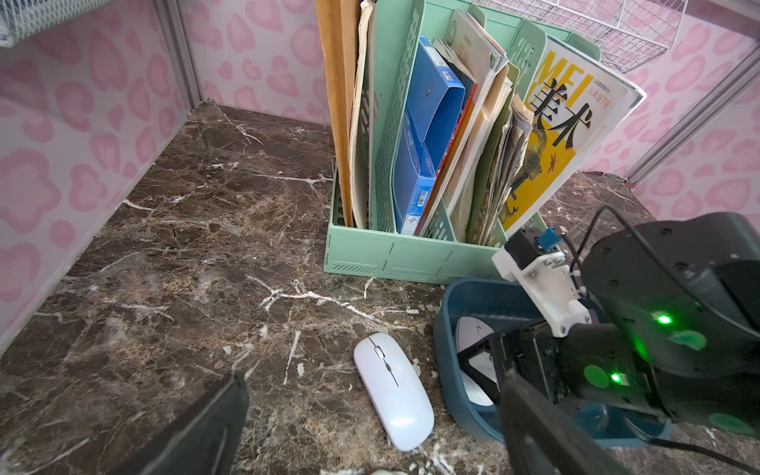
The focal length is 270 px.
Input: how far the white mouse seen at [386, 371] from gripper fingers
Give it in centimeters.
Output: 21
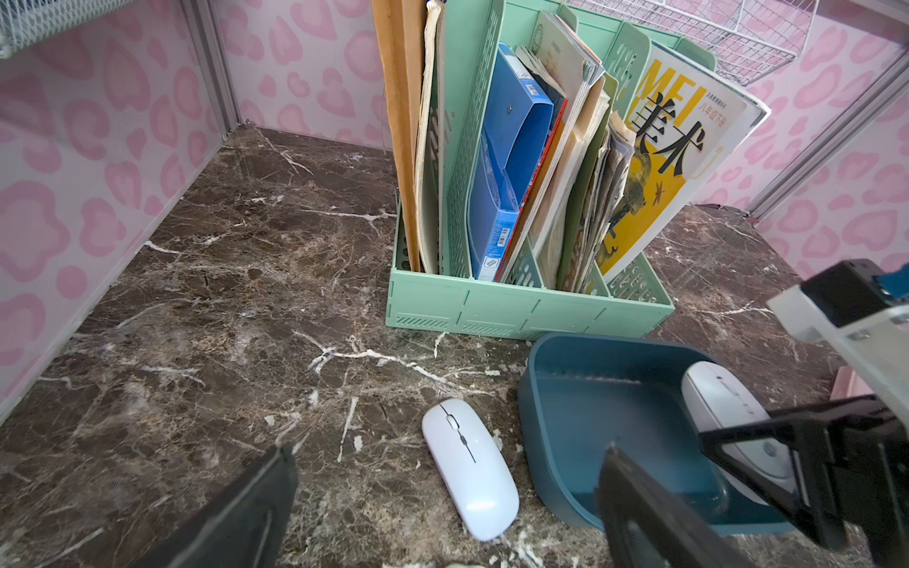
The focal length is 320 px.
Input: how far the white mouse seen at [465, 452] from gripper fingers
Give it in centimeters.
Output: 21
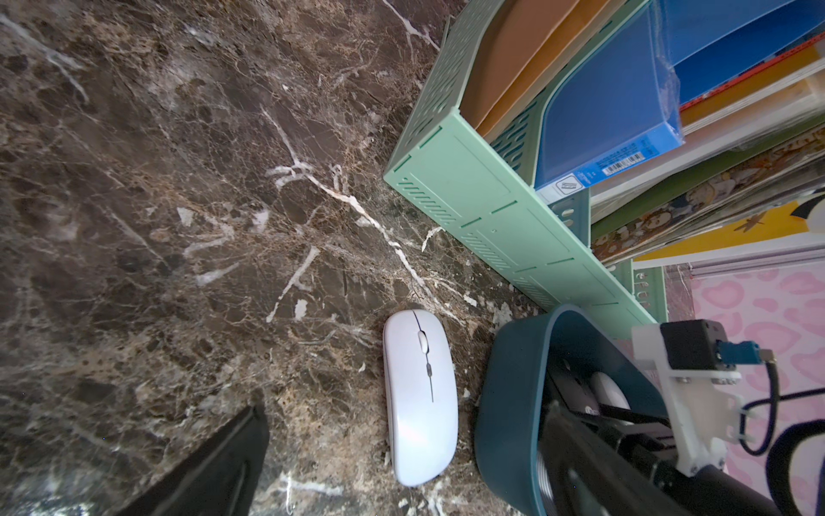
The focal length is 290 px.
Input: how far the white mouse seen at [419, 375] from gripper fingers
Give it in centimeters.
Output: 11
